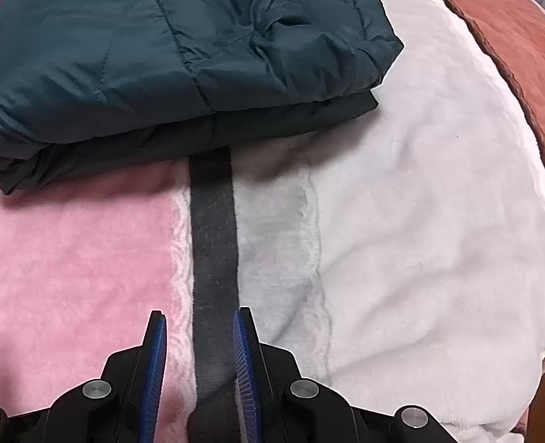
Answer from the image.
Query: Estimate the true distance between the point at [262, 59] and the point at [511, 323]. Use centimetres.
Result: ~25.3 cm
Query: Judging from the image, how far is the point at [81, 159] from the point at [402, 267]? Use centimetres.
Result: ~23.0 cm
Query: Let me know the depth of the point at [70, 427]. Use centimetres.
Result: ~5.8 cm
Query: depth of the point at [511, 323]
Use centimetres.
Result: ~22.6 cm
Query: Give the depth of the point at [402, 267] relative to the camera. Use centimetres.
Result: ~24.0 cm
